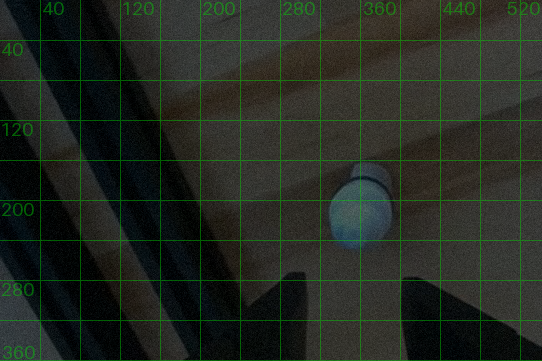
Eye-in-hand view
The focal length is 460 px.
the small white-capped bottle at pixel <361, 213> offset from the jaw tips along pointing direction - 0.018 metres.
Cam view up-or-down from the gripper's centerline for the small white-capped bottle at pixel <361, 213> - Up.
